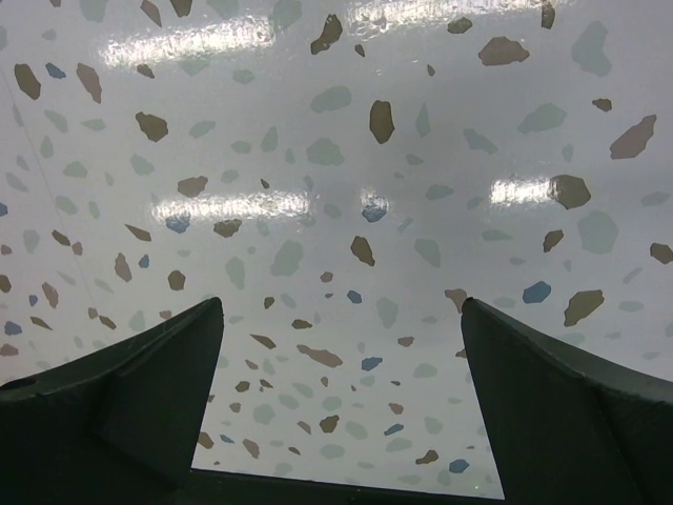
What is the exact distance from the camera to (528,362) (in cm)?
9.5

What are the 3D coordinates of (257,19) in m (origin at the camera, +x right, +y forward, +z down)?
(-0.042, 0.197, -0.115)

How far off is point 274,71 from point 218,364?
0.652 ft

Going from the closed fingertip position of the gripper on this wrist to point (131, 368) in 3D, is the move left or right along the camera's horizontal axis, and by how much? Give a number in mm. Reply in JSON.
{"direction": "left", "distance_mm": 43}

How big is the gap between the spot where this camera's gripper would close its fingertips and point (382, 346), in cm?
12.1

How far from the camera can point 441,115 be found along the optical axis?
199 millimetres

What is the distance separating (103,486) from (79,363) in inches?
1.03

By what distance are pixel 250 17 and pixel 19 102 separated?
0.501 feet

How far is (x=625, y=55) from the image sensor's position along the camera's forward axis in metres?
0.17

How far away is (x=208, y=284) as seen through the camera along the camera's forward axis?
26.7 cm

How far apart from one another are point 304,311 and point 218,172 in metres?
0.10

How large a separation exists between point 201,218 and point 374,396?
16.1 centimetres

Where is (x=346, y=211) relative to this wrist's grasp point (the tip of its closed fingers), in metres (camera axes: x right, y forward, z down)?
(0.002, 0.079, -0.044)

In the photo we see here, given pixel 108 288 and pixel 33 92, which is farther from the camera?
pixel 108 288

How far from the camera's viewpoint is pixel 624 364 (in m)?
0.23

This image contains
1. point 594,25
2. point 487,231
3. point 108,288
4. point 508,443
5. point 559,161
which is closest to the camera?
point 508,443

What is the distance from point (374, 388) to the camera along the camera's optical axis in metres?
0.28

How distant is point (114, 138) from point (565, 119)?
240mm

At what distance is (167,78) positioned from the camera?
0.22 meters

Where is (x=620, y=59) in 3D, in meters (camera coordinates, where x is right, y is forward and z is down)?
(0.119, 0.176, -0.086)

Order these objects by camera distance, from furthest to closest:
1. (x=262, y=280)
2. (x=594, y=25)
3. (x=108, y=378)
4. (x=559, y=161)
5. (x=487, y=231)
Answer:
(x=262, y=280) > (x=487, y=231) > (x=559, y=161) > (x=594, y=25) > (x=108, y=378)

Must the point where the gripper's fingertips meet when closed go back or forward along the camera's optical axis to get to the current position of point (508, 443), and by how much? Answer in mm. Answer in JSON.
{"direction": "back", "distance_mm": 42}

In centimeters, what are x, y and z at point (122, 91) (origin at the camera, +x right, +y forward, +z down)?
(-12.2, 22.4, -9.2)

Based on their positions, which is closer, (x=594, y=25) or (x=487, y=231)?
(x=594, y=25)

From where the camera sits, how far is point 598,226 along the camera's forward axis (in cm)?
20.6

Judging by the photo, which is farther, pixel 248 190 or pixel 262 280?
pixel 262 280

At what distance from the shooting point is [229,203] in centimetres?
24.0
